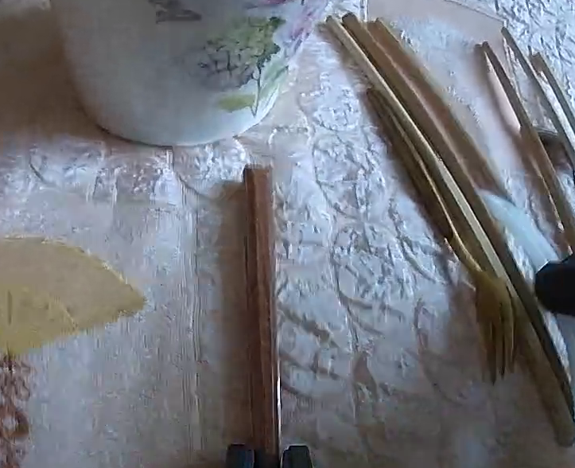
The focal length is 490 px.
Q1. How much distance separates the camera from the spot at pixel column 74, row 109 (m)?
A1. Around 0.184 m.

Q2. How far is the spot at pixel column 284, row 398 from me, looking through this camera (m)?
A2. Maybe 0.135 m.

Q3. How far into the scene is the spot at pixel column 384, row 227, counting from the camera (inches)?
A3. Roughly 7.2 in from the viewpoint.

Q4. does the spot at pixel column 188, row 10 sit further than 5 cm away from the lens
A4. yes

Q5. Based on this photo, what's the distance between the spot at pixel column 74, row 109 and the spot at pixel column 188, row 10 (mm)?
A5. 79 mm or so.

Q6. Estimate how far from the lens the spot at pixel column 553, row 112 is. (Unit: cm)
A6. 26.7 cm.

